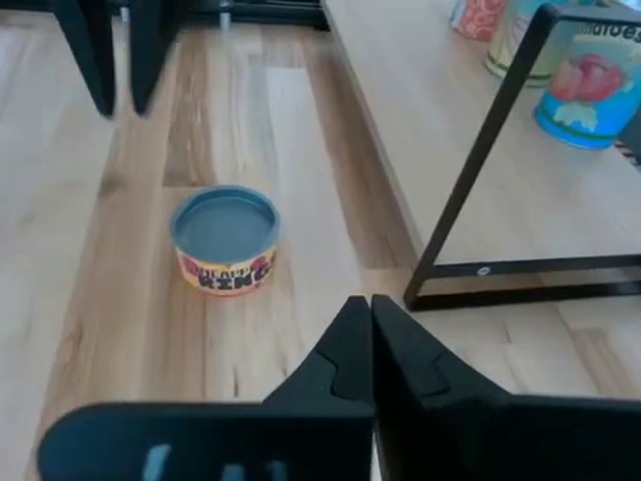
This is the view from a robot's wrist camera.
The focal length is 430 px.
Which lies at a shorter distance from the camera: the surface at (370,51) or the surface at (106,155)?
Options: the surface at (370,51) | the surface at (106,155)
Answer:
the surface at (106,155)
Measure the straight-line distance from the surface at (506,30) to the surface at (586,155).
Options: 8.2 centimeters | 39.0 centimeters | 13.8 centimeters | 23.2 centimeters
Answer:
13.8 centimeters
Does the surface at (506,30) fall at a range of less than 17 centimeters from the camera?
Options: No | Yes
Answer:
No
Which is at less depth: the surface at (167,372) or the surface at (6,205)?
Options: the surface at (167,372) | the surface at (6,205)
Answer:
the surface at (167,372)
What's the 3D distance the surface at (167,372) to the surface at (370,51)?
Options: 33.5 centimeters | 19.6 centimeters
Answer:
33.5 centimeters
